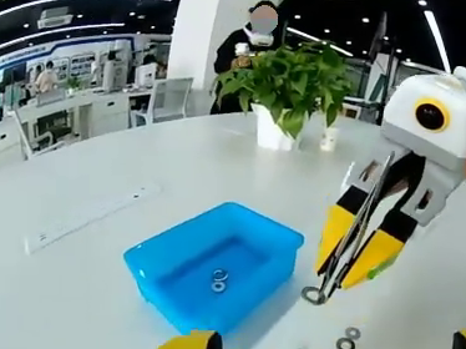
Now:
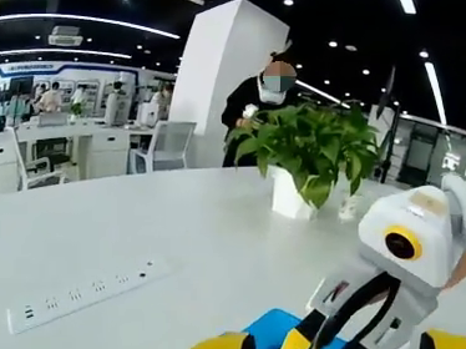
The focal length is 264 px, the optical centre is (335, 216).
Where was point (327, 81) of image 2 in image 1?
[326, 30]
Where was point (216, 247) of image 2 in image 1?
[199, 173]
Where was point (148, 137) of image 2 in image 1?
[147, 97]
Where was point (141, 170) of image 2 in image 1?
[140, 125]
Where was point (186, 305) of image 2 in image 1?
[167, 213]
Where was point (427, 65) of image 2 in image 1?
[427, 13]
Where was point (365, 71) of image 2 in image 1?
[365, 19]
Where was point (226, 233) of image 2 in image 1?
[210, 163]
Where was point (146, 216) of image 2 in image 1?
[142, 157]
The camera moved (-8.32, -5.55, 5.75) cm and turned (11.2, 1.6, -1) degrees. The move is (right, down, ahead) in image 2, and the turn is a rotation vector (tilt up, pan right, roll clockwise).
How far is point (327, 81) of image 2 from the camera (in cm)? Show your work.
Same point in image 1: (326, 30)
Lens distortion: too large to triangulate
Depth ≈ 510.6 cm
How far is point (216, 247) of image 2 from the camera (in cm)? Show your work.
Same point in image 1: (199, 173)
Lens distortion: too large to triangulate
Depth ≈ 44.9 cm
